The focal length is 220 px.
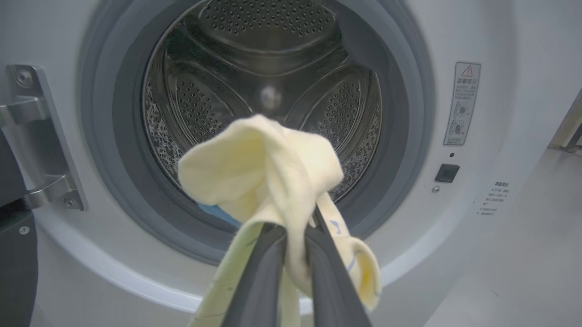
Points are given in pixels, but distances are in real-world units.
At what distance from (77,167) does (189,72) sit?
12.65 inches

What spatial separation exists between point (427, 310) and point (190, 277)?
1.163 ft

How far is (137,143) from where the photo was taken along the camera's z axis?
0.778 ft

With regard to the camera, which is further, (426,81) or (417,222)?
(417,222)

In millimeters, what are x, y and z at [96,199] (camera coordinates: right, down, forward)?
(-199, 44, 221)

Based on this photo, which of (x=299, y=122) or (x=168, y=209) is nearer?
(x=168, y=209)

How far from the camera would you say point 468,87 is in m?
0.193

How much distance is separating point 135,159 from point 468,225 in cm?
38.8

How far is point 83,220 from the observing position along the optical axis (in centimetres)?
23.0

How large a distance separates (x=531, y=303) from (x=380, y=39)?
105.5 cm

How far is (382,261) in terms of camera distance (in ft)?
0.983

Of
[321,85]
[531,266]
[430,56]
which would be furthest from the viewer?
[531,266]

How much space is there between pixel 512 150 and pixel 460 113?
3.14 inches

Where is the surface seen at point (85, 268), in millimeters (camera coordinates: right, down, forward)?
(-224, 123, 232)

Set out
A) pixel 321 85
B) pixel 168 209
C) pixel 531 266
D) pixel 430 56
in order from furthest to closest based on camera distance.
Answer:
pixel 531 266, pixel 321 85, pixel 168 209, pixel 430 56

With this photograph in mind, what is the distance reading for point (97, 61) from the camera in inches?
6.65

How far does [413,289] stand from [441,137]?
230mm

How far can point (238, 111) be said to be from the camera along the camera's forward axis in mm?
522

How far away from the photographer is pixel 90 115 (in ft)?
0.608

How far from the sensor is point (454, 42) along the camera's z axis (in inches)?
6.77

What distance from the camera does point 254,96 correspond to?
0.512 metres

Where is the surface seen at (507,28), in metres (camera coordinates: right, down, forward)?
(0.179, -0.106, 0.174)

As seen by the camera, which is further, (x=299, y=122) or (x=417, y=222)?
(x=299, y=122)
